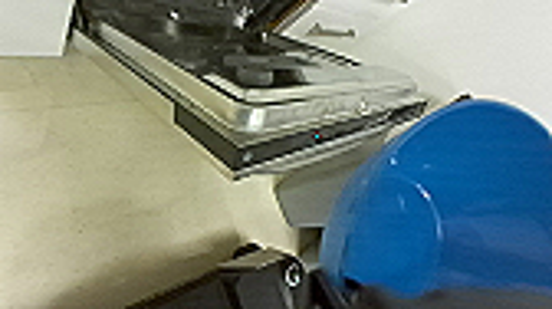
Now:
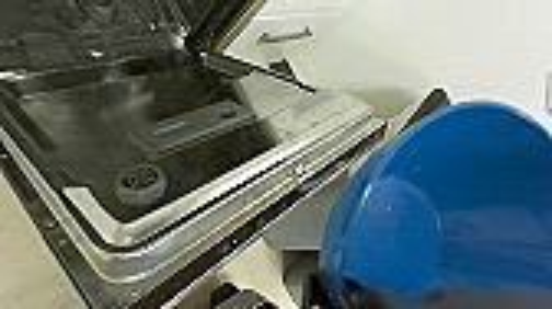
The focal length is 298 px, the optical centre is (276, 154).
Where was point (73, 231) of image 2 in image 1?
[205, 94]
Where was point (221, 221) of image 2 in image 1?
[309, 117]
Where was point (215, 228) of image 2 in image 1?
[304, 120]
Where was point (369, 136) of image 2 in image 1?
[412, 105]
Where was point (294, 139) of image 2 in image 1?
[358, 84]
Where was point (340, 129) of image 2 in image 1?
[392, 89]
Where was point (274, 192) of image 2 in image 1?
[343, 114]
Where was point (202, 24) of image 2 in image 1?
[264, 8]
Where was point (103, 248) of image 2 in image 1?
[235, 100]
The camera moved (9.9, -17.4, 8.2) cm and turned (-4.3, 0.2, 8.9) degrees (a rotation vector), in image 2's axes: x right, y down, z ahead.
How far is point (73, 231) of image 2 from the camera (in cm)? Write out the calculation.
In image 1: (205, 94)
Lens distortion: small
Corrected for the turn = (205, 94) rotated by (4.3, -0.2, -8.9) degrees = (192, 82)
Shift in y = 82 - 231 = -149 px
Pixels from centre = 82 - 154 = -72 px
Depth = (focal length * move down - pixels from centre * move ahead) / shift = (298 * (-17.4) - (-72) * 8.2) / (-149) = (-5185.2 - (-590.4)) / (-149) = -4594.8 / (-149) = 30.8 cm
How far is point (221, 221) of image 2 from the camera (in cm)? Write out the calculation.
In image 1: (309, 117)
Lens distortion: small
Corrected for the turn = (309, 117) rotated by (4.3, -0.2, -8.9) degrees = (300, 89)
Shift in y = 89 - 221 = -132 px
Pixels from centre = 89 - 154 = -65 px
Depth = (focal length * move down - pixels from centre * move ahead) / shift = (298 * (-17.4) - (-65) * 8.2) / (-132) = (-5185.2 - (-533)) / (-132) = -4652.2 / (-132) = 35.2 cm
